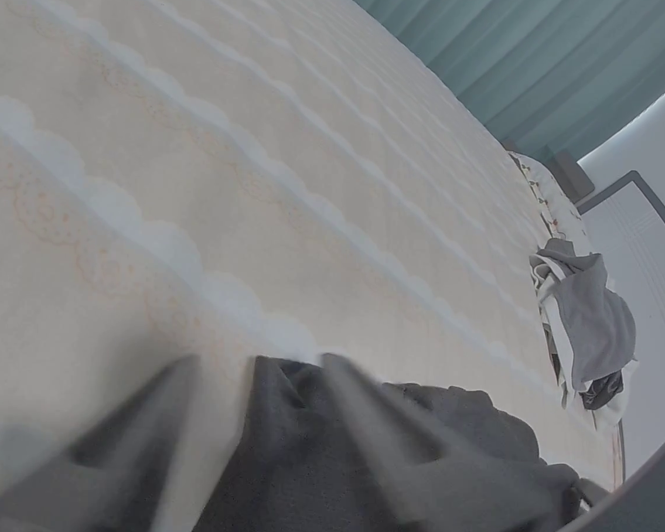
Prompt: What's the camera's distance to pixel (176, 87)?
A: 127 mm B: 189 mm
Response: A

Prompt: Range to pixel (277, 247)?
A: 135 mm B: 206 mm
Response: A

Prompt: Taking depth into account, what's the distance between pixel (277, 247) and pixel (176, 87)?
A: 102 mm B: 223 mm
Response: A

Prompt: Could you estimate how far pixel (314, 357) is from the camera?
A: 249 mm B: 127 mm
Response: B

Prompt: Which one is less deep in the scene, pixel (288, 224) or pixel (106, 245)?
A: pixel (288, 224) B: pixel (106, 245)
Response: B

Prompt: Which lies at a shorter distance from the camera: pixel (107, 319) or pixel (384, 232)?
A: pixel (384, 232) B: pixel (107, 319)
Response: B

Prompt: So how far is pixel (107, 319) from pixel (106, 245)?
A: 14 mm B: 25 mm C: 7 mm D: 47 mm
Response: B

